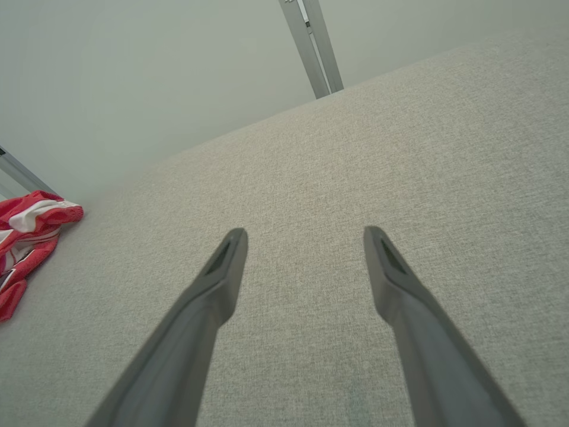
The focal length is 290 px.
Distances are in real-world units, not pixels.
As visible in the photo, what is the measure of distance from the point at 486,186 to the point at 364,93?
0.792 feet

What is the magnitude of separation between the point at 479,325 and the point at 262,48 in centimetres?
71.5

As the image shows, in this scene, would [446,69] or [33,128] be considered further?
[33,128]

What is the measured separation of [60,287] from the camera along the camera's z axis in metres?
0.370

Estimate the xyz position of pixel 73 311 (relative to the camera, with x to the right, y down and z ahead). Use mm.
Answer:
(-233, 108, 325)

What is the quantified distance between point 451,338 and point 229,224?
10.26 inches

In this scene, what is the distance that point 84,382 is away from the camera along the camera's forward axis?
25.9cm

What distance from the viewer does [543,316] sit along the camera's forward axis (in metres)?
0.150

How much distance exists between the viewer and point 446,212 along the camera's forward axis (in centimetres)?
21.0

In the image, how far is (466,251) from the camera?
18.7cm

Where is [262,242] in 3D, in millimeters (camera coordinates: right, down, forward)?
(-19, 26, 266)

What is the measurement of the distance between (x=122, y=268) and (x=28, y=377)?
137mm

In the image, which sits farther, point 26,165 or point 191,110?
point 26,165

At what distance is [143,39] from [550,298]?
0.857 m

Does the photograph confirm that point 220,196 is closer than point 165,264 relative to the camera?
No

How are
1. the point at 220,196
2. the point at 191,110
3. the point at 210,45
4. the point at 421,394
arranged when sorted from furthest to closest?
1. the point at 191,110
2. the point at 210,45
3. the point at 220,196
4. the point at 421,394

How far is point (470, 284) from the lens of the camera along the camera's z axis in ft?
0.573

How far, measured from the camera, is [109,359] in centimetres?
26.1

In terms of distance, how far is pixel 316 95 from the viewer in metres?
0.756

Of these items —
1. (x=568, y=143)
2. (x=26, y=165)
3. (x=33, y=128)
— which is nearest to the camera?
(x=568, y=143)

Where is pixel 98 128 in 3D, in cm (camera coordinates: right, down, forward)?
(-54.7, -25.0, 86.5)

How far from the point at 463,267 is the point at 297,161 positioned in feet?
0.662

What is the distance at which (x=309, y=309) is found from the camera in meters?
0.207
